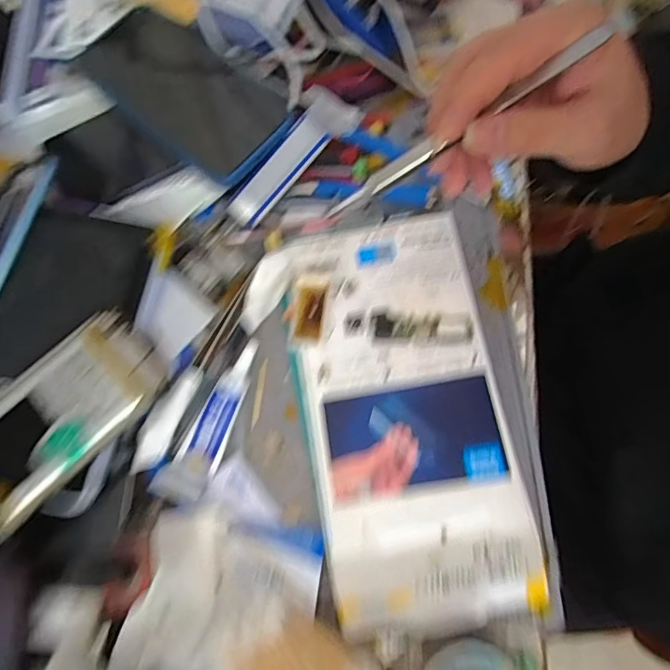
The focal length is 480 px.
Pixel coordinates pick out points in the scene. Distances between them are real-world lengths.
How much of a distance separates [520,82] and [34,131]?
36.4cm

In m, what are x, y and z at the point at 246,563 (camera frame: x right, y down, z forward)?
(-0.052, 0.134, 0.281)

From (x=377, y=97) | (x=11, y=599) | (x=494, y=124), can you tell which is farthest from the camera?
(x=377, y=97)

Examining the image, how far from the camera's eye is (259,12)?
345 mm

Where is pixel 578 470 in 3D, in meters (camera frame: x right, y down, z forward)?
(0.181, 0.101, 0.356)

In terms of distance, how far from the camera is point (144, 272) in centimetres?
31.9

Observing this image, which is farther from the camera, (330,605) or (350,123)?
(350,123)

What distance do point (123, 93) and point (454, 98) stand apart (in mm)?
300

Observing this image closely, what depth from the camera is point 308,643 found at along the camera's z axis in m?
0.260

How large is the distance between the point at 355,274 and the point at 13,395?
0.741ft

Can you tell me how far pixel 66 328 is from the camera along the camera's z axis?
31.3cm

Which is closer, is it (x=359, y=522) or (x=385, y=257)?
(x=359, y=522)

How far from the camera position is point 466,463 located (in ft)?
0.931

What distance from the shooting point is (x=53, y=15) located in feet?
1.330

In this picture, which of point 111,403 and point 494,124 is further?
point 111,403

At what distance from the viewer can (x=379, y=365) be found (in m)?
0.306

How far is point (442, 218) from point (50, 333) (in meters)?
0.274

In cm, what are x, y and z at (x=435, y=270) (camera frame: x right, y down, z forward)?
(6.7, -4.3, 32.0)

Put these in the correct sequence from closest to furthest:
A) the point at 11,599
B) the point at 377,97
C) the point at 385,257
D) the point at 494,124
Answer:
the point at 494,124 < the point at 11,599 < the point at 385,257 < the point at 377,97

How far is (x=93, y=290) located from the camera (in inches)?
12.44

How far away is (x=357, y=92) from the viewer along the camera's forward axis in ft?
1.257

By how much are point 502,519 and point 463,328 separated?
0.115m

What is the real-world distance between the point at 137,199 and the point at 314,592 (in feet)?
0.949
